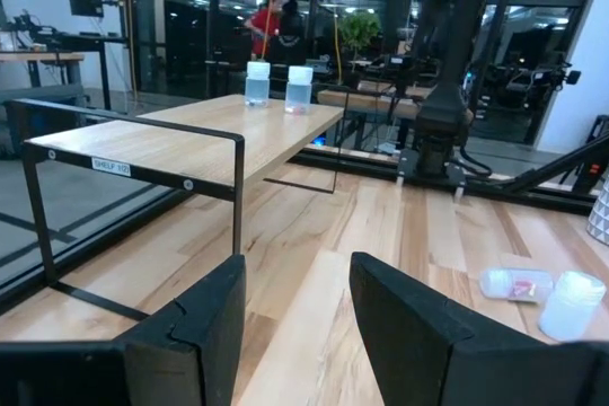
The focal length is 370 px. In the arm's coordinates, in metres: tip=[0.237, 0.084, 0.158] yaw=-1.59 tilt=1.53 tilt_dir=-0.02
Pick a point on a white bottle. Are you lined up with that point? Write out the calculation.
White bottle: at (574, 299)
Spot straight below the gripper: below the image
Error right in the image ~ 0.277 m
Error up in the image ~ 0.173 m
Image right, in the arm's axes = (cos(yaw), sin(yaw)) = (cos(-1.59), sin(-1.59)) = (-0.019, -1.000)
Image up, in the arm's axes = (-sin(yaw), cos(yaw)) = (1.000, -0.019)
Move = error right * image right + error up * image up = 0.277 * (-0.019, -1.000) + 0.173 * (1.000, -0.019) = (0.168, -0.280) m
Target = tip + move = (0.237, 0.084) + (0.168, -0.280) = (0.405, -0.196) m
Length of the move = sqrt(0.168**2 + (-0.280)**2) = 0.327 m
Lined up (within 0.02 m)? 0.327 >= 0.02, so no
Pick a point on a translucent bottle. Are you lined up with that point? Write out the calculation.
Translucent bottle: at (299, 72)
Spot straight below the gripper: below the image
Error right in the image ~ 0.032 m
Error up in the image ~ 0.420 m
Image right, in the arm's axes = (cos(yaw), sin(yaw)) = (cos(-1.59), sin(-1.59)) = (-0.019, -1.000)
Image up, in the arm's axes = (-sin(yaw), cos(yaw)) = (1.000, -0.019)
Move = error right * image right + error up * image up = 0.032 * (-0.019, -1.000) + 0.420 * (1.000, -0.019) = (0.419, -0.040) m
Target = tip + move = (0.237, 0.084) + (0.419, -0.040) = (0.656, 0.044) m
Length of the move = sqrt(0.419**2 + (-0.040)**2) = 0.421 m
Lined up (within 0.02 m)? 0.421 >= 0.02, so no
